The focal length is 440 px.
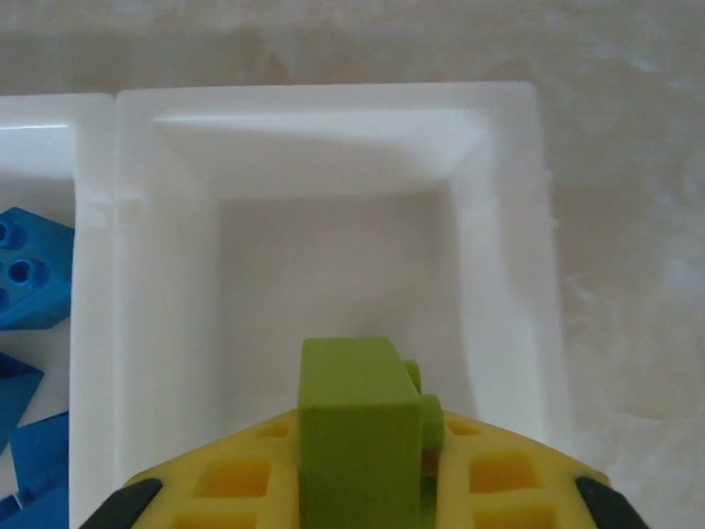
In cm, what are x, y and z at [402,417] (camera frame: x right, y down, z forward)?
(0.7, 2.2, 6.4)

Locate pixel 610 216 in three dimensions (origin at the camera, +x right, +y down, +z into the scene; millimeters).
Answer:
(125, -25, 208)

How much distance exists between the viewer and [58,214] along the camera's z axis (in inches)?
7.38

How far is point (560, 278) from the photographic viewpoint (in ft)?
0.664

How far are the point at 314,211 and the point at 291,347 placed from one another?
0.062 meters

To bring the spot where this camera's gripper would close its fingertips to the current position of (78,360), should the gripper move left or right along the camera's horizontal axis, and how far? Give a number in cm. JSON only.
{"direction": "left", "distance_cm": 7.1}

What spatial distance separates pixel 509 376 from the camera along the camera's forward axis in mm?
128

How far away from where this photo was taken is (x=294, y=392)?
18.6 centimetres

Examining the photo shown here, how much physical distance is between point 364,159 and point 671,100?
0.578ft

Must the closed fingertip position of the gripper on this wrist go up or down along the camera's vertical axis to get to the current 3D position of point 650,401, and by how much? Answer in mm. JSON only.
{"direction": "down", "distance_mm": 26}

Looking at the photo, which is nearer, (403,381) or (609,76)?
(403,381)

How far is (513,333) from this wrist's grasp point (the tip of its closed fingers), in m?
0.057

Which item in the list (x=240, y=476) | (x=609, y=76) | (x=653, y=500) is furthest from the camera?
(x=609, y=76)

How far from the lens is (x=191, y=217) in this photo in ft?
0.510

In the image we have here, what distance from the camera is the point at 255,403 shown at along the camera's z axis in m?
0.185

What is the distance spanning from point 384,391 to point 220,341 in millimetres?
135

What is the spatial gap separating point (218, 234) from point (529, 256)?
0.129 metres

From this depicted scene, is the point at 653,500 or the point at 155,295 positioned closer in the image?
the point at 155,295

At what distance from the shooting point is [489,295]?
0.465 feet

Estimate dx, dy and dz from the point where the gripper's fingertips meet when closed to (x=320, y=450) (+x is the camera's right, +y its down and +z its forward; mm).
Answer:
(-5, -9, -30)

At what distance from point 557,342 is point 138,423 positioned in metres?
0.113

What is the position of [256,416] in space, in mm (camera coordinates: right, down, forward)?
(-41, 63, 185)

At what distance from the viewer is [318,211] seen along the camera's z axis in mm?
197

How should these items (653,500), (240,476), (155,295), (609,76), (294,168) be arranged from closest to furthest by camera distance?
(240,476), (155,295), (294,168), (653,500), (609,76)

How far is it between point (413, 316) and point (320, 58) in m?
0.132

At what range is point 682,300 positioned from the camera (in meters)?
0.204

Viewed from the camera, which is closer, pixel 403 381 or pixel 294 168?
pixel 403 381
